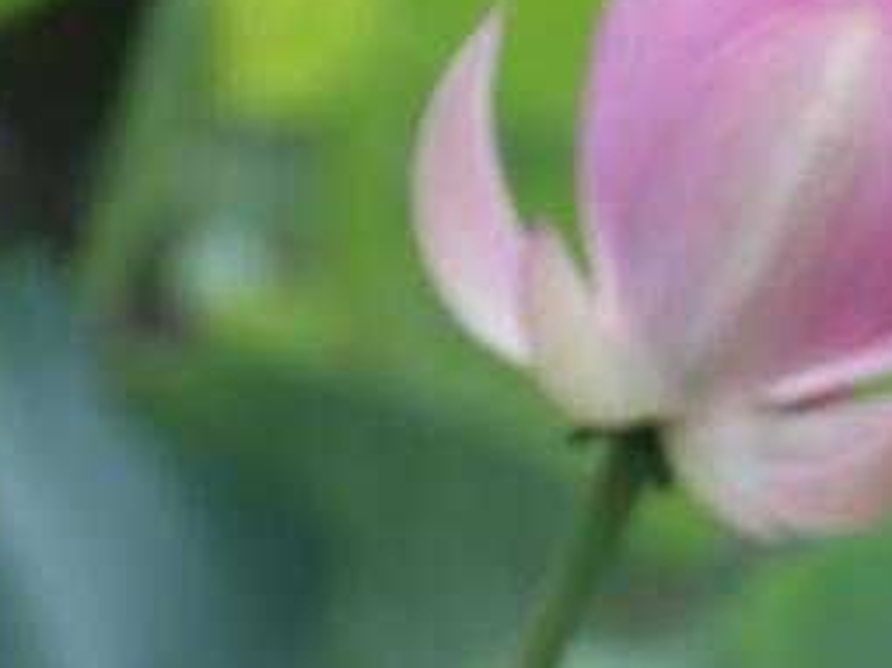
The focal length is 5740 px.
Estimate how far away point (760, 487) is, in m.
0.957
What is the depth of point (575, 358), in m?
0.956
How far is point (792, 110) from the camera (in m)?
0.926
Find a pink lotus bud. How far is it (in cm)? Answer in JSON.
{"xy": [774, 169], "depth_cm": 93.5}
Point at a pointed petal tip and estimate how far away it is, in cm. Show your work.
Position in the image: (470, 201)
Endpoints: (480, 22), (484, 344)
Apparent size = √((484 - 480)² + (344 - 22)²) = 322 px
Actual size ≈ 5.4 cm
Distance = focal length × actual size / apparent size = 5740 × 5.4 / 322 = 96.3 cm
